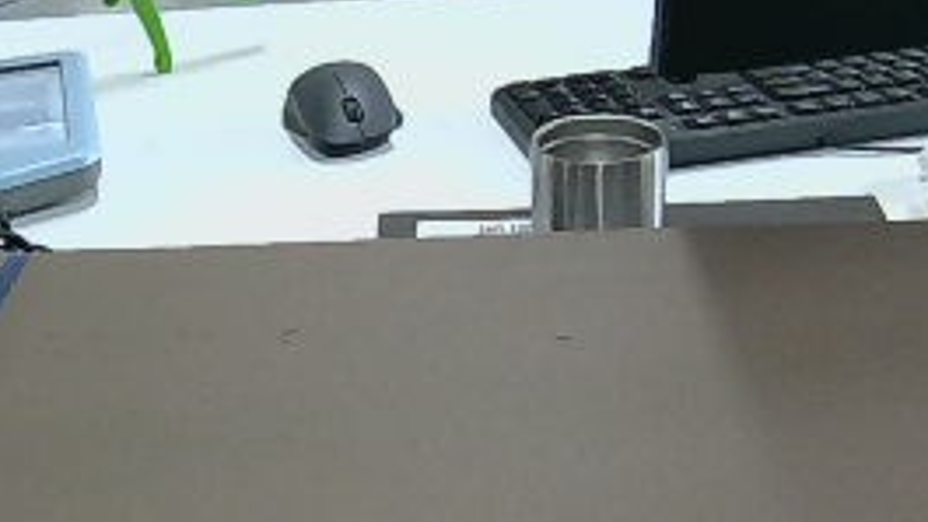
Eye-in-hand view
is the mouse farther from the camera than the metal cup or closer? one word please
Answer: Farther
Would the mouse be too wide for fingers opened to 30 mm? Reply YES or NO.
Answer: YES
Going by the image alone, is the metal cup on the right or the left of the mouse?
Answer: Right
